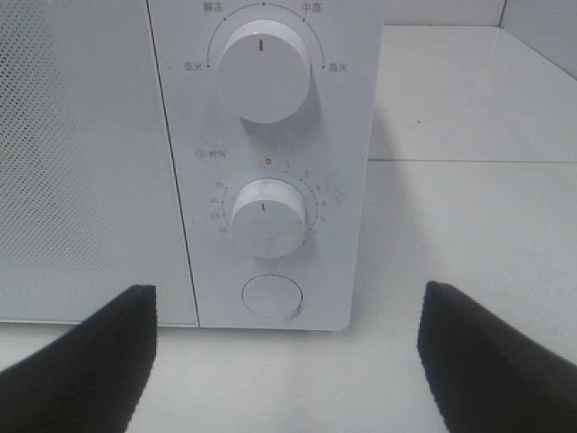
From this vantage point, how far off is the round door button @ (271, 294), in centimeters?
about 26.2 centimeters
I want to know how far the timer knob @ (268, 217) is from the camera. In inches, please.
about 8.5 inches
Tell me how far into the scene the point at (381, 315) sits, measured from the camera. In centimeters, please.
about 31.1 centimeters
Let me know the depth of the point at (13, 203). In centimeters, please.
about 23.0 centimeters
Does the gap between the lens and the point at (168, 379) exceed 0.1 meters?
yes
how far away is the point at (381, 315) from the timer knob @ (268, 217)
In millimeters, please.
about 140 millimeters
